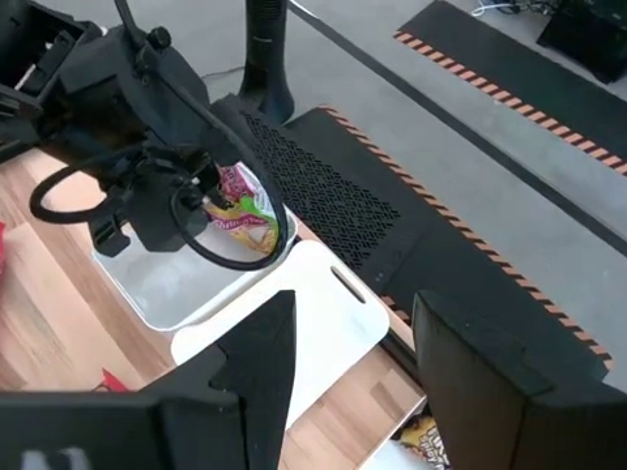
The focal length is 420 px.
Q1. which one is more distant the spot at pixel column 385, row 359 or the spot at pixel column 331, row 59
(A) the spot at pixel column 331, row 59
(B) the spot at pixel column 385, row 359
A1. (A)

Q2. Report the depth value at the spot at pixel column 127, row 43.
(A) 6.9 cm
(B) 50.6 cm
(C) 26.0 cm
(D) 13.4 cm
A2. (C)

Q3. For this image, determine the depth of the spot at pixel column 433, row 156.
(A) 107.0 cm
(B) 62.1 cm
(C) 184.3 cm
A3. (C)

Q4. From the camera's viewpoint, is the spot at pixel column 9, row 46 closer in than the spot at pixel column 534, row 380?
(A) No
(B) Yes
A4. (A)

